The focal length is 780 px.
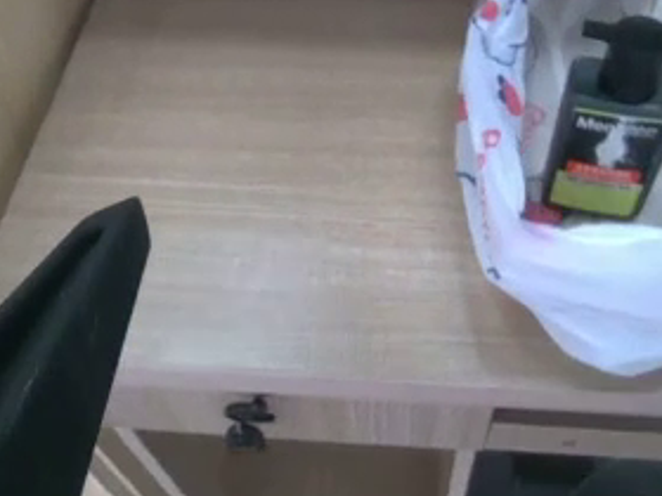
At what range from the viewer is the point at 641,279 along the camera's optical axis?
14.48 inches

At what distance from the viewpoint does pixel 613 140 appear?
425mm

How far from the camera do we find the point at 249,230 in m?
0.491

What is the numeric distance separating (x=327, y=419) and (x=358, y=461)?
1.683 ft

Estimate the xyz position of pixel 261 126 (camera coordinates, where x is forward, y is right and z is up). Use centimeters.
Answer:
(53.9, -4.8, 8.1)

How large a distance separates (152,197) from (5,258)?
9.4cm

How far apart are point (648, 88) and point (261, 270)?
9.32 inches

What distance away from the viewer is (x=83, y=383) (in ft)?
0.340

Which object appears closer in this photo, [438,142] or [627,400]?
[627,400]

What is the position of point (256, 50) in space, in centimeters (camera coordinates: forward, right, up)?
(58.3, -5.5, 14.3)

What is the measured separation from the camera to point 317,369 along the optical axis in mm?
436

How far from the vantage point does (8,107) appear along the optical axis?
541 mm

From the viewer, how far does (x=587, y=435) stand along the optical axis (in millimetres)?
516

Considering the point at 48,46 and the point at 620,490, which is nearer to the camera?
the point at 48,46

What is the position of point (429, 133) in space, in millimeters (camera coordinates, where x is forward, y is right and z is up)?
(530, 65, 76)

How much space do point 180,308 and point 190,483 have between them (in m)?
0.394

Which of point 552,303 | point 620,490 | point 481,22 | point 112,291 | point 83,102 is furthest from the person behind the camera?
point 620,490

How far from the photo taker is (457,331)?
444mm

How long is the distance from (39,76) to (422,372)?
1.142 feet

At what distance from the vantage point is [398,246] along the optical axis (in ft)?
1.568

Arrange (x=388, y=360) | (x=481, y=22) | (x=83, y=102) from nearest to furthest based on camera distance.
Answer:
(x=388, y=360) → (x=481, y=22) → (x=83, y=102)

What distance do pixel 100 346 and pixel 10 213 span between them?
17.10 inches

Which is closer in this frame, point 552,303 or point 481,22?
point 552,303
